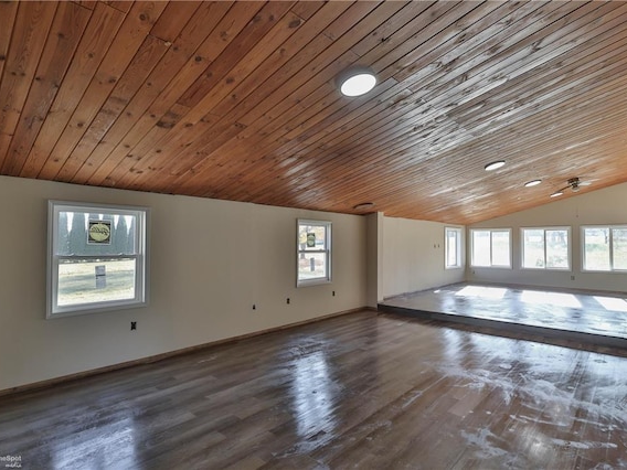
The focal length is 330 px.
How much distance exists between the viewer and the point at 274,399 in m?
3.16

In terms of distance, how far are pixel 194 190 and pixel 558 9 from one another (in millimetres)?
4030

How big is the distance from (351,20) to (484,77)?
1384mm

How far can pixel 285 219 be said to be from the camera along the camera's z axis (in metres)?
5.96

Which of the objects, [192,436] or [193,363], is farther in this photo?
[193,363]

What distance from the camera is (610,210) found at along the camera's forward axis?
8694 mm

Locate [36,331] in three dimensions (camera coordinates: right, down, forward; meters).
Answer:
(-2.83, 0.99, 3.50)

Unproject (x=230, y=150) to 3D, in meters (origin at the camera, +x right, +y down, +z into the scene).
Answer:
(-0.85, -0.86, 3.43)

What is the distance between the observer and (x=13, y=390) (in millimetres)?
3362

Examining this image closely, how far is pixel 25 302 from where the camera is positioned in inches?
136

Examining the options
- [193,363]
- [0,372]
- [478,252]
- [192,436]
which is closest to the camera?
[192,436]

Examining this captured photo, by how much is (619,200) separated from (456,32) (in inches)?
382

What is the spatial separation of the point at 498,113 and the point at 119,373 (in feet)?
16.4

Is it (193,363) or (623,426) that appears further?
(193,363)

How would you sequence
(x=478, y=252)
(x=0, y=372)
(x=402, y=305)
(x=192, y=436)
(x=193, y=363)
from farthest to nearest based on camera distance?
(x=478, y=252)
(x=402, y=305)
(x=193, y=363)
(x=0, y=372)
(x=192, y=436)

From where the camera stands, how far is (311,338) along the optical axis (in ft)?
17.3

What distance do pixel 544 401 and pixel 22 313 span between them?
5.15 metres

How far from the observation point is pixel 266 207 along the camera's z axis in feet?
18.5

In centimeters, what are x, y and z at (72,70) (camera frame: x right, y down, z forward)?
(-143, -98, 202)

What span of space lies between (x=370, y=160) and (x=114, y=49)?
2927 millimetres

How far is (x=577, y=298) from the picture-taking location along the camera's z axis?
25.9 ft

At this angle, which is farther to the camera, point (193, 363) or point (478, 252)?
point (478, 252)

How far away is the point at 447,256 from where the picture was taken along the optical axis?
10.6 metres
